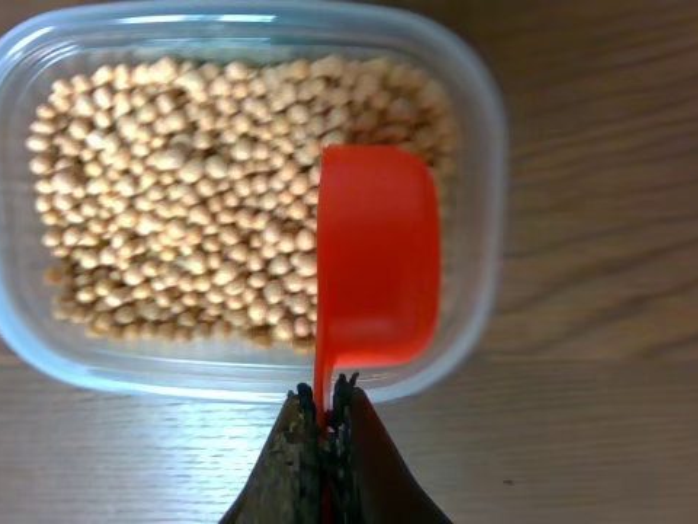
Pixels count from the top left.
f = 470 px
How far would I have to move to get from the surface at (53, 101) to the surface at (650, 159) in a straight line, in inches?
9 in

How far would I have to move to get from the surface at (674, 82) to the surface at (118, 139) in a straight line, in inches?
9 in

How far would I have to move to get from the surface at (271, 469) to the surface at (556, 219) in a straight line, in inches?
7 in

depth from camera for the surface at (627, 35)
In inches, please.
8 in

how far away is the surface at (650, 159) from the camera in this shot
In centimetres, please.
21 cm

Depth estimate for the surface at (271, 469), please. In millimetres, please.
69 mm

